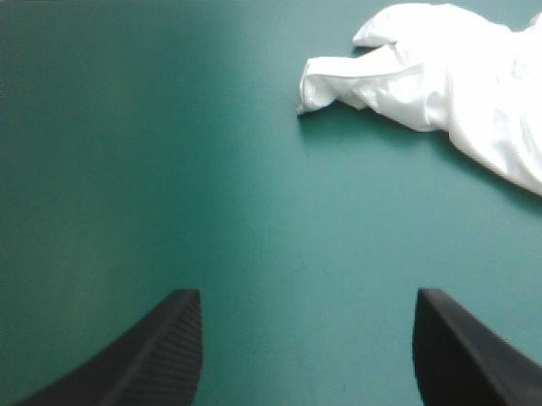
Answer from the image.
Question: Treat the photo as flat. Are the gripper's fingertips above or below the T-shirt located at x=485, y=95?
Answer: below

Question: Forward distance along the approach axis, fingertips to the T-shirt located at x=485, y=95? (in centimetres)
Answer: 37.9 cm

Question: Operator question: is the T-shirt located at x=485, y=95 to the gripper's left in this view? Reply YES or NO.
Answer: NO

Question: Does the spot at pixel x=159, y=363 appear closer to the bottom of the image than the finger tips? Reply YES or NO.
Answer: YES

